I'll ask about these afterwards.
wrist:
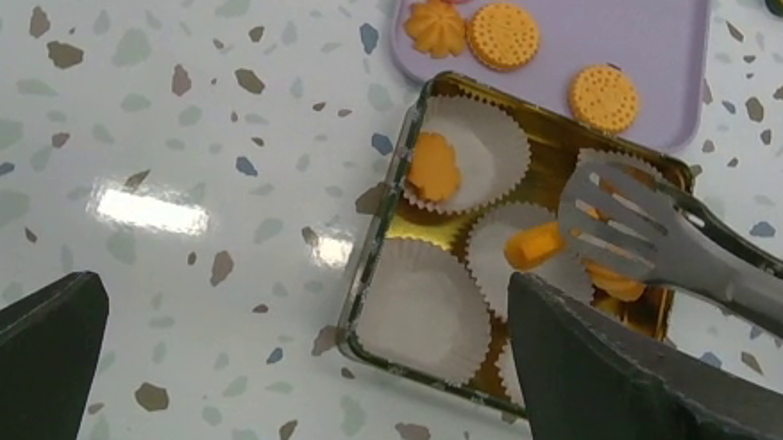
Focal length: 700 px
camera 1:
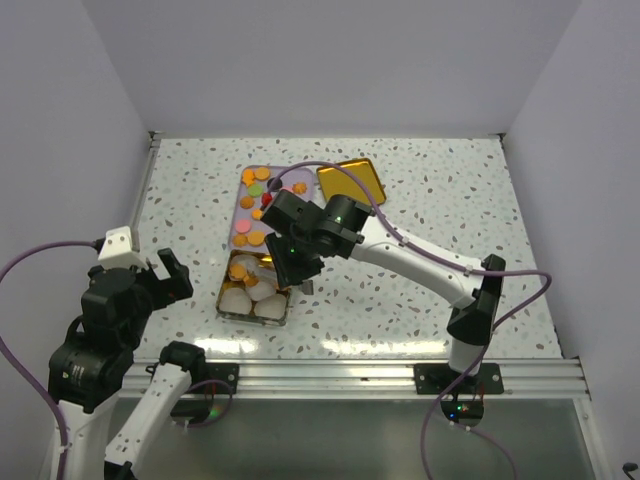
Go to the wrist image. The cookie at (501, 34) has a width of 1.9 inches.
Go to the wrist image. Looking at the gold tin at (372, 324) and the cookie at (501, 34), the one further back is the cookie.
